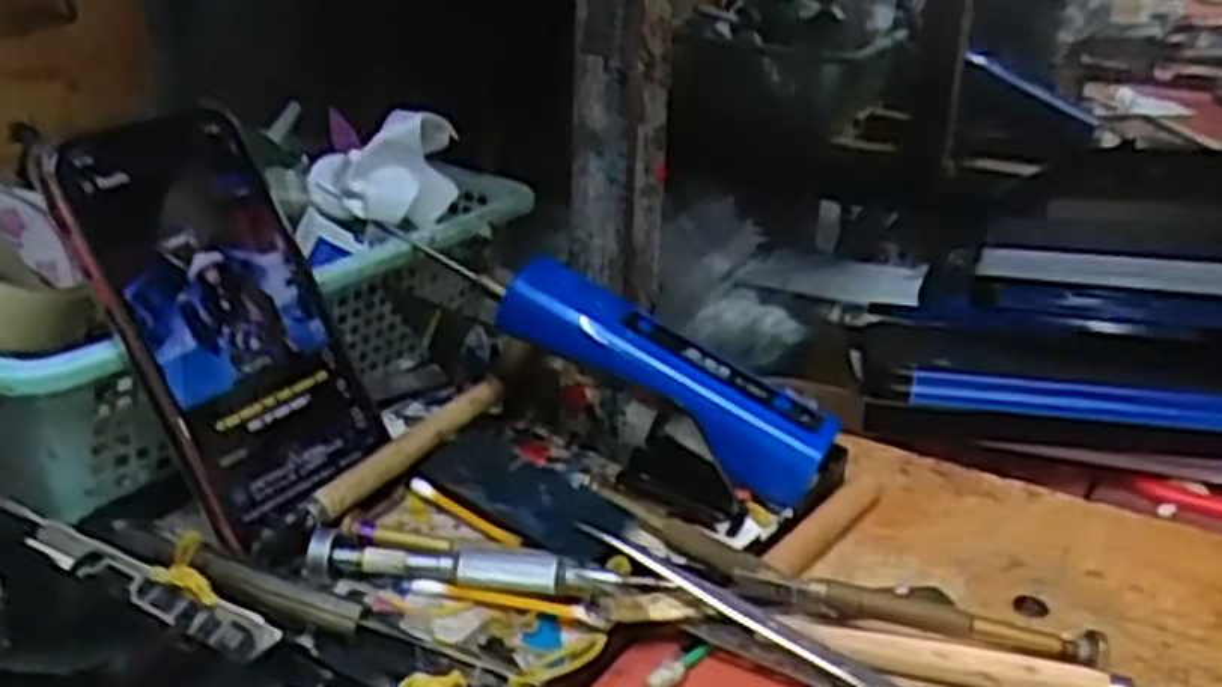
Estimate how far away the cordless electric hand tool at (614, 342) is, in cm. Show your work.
Edge pixels: (378, 224), (818, 475)
Actual size parallel to the image plane: about 19.0 cm
Apparent size = sqrt((818 - 378)^2 + (475 - 224)^2) = 507 px
Focal length: about 1190 px
Distance = focal length * actual size / apparent size = 1190 * 19.0 / 507 = 44.6 cm
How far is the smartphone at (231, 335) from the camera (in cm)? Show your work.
Edge pixels: (73, 136), (289, 560)
Actual size parallel to the image plane: about 15.0 cm
Apparent size = sqrt((289 - 73)^2 + (560 - 136)^2) = 476 px
Distance = focal length * actual size / apparent size = 1190 * 15.0 / 476 = 37.5 cm
